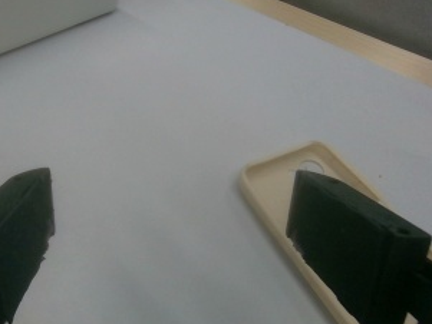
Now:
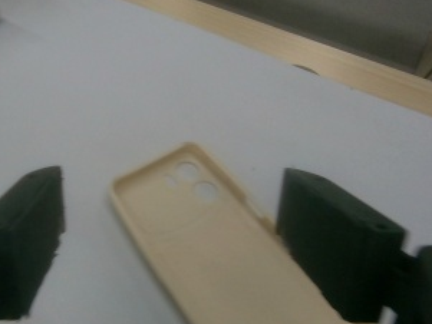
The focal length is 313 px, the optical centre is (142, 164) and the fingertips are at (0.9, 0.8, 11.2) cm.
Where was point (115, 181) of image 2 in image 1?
[247, 168]
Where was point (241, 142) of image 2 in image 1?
[364, 148]
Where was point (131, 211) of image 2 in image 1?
[260, 199]
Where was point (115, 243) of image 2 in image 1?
[246, 226]
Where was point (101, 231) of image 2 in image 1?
[231, 213]
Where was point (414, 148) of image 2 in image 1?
out of view
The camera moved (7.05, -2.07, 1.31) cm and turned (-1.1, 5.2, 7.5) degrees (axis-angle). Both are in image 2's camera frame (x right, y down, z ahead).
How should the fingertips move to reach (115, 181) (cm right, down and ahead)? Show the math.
Match in image 1: (247, 168)
Lens distortion: small
With the camera's turn undone = (247, 168) rotated by (1.1, -5.2, -7.5) degrees = (216, 150)
Parallax in x = 216 - 115 = 101 px
Pixels from centre = 216 - 142 = 74 px
Depth = (focal length * move right - pixels from centre * move ahead) / parallax = (313 * 7.05 - 74 * 1.31) / 101 = (2206.65 - 96.94) / 101 = 2109.71 / 101 = 20.9 cm
Right of the camera = (x - centre x) * depth / focal length = (115 - 142) * 20.9 / 313 = -1.8 cm
Down from the camera = (y - centre y) * depth / focal length = (181 - 164) * 20.9 / 313 = 1.1 cm
From the fingertips = (right, down, depth) - fingertips = (-1.8, 1.1, 20.9) - (0.9, 0.8, 11.2) = (-2.7, 0.3, 9.7) cm
Would closing now pinch that exact spot? no
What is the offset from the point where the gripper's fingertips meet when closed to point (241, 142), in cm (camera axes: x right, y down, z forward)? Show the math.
Match in image 1: (364, 148)
Lens distortion: small
With the camera's turn undone = (364, 148) rotated by (1.1, -5.2, -7.5) degrees = (320, 118)
Parallax in x = 320 - 241 = 79 px
Pixels from centre = 320 - 142 = 178 px
Depth = (focal length * move right - pixels from centre * move ahead) / parallax = (313 * 7.05 - 178 * 1.31) / 79 = (2206.65 - 233.18) / 79 = 1973.47 / 79 = 25.0 cm
Right of the camera = (x - centre x) * depth / focal length = (241 - 142) * 25.0 / 313 = 7.9 cm
Down from the camera = (y - centre y) * depth / focal length = (142 - 164) * 25.0 / 313 = -1.8 cm
From the fingertips = (right, down, depth) - fingertips = (7.9, -1.8, 25.0) - (0.9, 0.8, 11.2) = (7.0, -2.6, 13.8) cm
Would closing now pinch that exact spot? no
